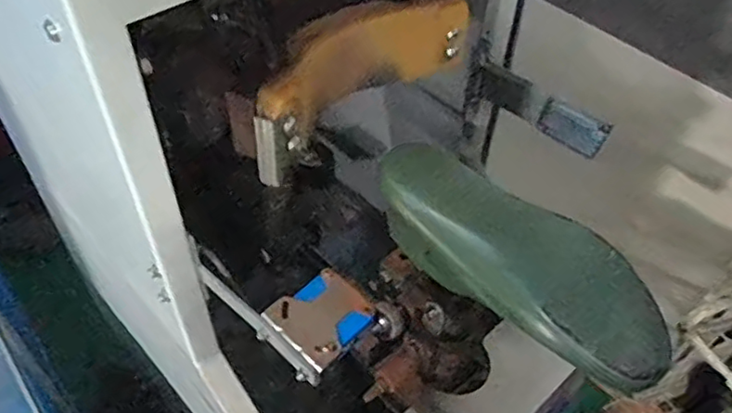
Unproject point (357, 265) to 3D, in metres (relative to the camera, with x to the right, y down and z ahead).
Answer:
(-0.012, 0.088, 0.912)

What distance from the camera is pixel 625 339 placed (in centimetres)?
38.7

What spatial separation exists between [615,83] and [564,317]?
75.9 centimetres

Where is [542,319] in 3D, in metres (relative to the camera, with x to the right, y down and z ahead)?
(0.111, 0.071, 0.388)

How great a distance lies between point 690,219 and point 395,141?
1.918 ft

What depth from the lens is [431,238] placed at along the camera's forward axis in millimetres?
452

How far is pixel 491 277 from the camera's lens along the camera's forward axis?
421mm

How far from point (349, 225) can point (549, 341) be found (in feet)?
1.811

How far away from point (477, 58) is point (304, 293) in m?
0.297

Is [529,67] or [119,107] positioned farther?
[529,67]

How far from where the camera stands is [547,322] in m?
0.386

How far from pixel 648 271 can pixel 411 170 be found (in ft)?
2.924

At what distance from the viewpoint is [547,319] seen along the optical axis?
15.16 inches

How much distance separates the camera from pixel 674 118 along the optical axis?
0.992 meters

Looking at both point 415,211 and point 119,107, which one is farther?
point 415,211

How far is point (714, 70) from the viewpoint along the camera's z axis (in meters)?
1.084

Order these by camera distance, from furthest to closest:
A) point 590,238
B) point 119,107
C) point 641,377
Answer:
point 590,238, point 641,377, point 119,107

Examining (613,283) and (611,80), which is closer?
(613,283)

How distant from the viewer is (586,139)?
1.831ft

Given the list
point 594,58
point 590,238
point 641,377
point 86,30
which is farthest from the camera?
point 594,58

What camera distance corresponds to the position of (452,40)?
49.4 centimetres

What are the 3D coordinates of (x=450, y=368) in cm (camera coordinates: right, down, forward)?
(7.9, 15.2, 57.8)

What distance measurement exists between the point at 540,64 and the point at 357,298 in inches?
30.96
